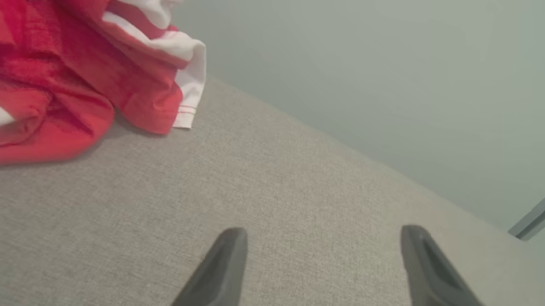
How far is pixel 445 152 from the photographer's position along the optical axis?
73.6cm

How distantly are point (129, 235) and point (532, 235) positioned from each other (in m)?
0.883

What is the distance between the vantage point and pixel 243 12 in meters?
0.685

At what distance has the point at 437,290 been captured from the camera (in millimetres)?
74

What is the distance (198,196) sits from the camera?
266 mm

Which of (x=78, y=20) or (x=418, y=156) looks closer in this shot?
(x=78, y=20)

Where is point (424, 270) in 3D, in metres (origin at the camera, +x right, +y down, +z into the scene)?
(0.033, 0.026, 0.081)

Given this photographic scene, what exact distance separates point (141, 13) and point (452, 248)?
323 millimetres

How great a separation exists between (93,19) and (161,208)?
108mm

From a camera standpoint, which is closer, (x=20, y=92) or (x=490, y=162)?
(x=20, y=92)

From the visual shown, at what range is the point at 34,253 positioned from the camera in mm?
194

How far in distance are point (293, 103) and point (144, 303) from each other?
0.583m

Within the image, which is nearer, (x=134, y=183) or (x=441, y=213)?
(x=134, y=183)

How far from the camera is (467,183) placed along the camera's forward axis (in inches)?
29.95

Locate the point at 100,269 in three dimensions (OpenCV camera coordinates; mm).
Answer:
(-84, 58, 199)

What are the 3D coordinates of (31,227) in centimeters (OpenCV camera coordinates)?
(-11.7, 3.7, 20.3)

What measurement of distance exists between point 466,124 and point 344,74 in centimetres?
25.3

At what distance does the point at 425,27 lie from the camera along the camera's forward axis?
2.088 feet

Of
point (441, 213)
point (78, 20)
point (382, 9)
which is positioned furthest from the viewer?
point (382, 9)

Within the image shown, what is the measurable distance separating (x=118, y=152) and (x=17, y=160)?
5.7cm

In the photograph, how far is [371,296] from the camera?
255 millimetres

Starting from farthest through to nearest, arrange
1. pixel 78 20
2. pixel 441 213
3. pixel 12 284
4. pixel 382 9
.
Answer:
1. pixel 382 9
2. pixel 441 213
3. pixel 78 20
4. pixel 12 284

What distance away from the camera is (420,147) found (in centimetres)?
74.1
